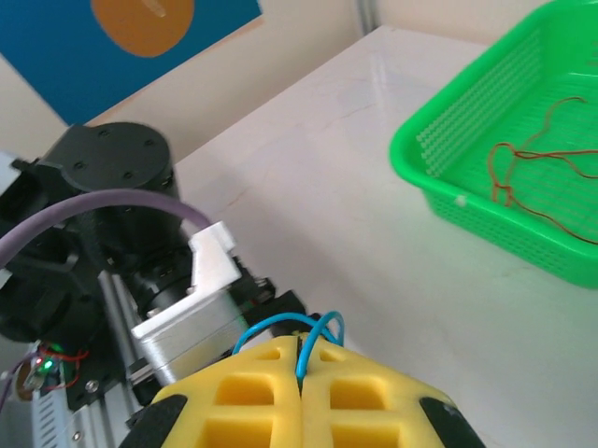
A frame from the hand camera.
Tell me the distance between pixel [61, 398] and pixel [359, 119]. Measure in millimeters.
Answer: About 569 millimetres.
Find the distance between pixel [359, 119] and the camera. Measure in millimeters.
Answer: About 604 millimetres.
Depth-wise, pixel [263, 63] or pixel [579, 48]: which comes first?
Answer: Pixel [579, 48].
